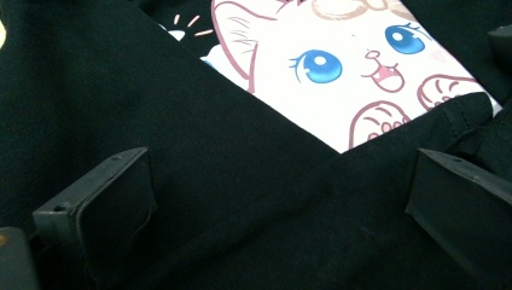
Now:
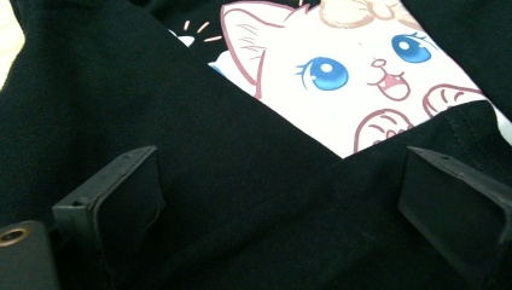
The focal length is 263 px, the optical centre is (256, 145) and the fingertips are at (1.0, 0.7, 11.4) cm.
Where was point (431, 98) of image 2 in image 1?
[426, 89]
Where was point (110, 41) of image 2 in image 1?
[97, 36]
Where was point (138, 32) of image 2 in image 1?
[126, 26]
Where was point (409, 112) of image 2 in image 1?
[403, 104]
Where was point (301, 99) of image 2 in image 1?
[295, 92]
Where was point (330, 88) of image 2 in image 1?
[324, 81]
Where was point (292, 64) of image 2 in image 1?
[285, 57]
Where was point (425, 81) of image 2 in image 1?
[419, 72]
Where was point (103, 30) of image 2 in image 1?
[89, 25]
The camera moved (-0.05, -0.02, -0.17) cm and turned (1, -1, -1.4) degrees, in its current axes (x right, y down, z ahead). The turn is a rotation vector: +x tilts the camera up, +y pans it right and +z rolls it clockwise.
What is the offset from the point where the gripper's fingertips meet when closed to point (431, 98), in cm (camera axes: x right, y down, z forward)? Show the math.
Match in image 1: (426, 89)
Lens distortion: small
Corrected for the turn = (426, 89) rotated by (-1, 1, 1.4) degrees = (433, 97)
Parallax in x = 433 - 431 = 2 px, too small to triangulate
Estimated depth ≈ 12.0 cm
Right of the camera = (x - centre x) · depth / focal length = (431 - 256) · 12.0 / 263 = 8.0 cm
Down from the camera = (y - centre y) · depth / focal length = (98 - 145) · 12.0 / 263 = -2.1 cm
Offset = (right, down, depth) - fingertips = (8.0, -2.1, 12.0) - (1.0, 0.7, 11.4) = (7.0, -2.8, 0.6) cm
Between the fingers? no
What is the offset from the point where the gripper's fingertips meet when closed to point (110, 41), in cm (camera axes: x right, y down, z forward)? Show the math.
Match in image 1: (97, 36)
Lens distortion: small
Corrected for the turn = (97, 36) rotated by (-1, 1, 1.4) degrees = (107, 39)
Parallax in x = 107 - 110 = -3 px, too small to triangulate
Estimated depth ≈ 11.9 cm
Right of the camera = (x - centre x) · depth / focal length = (110 - 256) · 11.9 / 263 = -6.6 cm
Down from the camera = (y - centre y) · depth / focal length = (41 - 145) · 11.9 / 263 = -4.7 cm
Offset = (right, down, depth) - fingertips = (-6.6, -4.7, 11.9) - (1.0, 0.7, 11.4) = (-7.6, -5.4, 0.5) cm
Between the fingers? no
